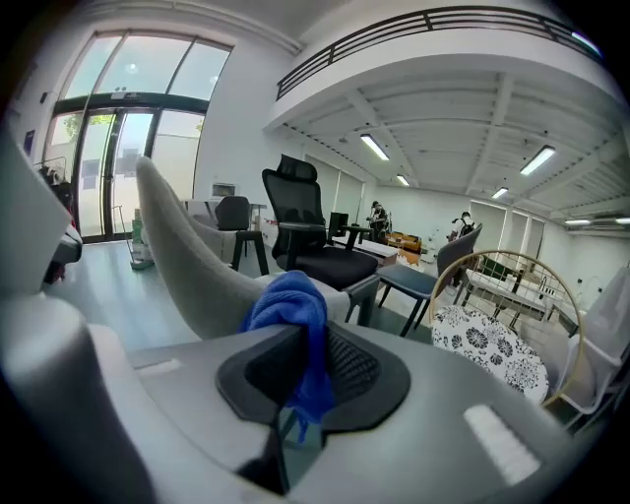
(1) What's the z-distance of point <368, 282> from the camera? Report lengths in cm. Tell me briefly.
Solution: Looking through the camera, point <368, 282> is about 24.6 cm away.
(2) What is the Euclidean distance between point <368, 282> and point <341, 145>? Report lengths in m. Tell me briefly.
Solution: As the crow flies, point <368, 282> to point <341, 145> is 4.291 m.
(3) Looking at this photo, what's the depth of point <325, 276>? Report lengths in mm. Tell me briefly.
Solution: The camera is separated from point <325, 276> by 685 mm.
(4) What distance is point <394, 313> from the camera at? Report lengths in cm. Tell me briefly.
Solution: Point <394, 313> sits 112.6 cm from the camera.
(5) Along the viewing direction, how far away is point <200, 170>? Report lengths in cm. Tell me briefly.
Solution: Seen from the camera, point <200, 170> lies at a depth of 207.1 cm.
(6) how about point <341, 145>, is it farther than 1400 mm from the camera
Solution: yes
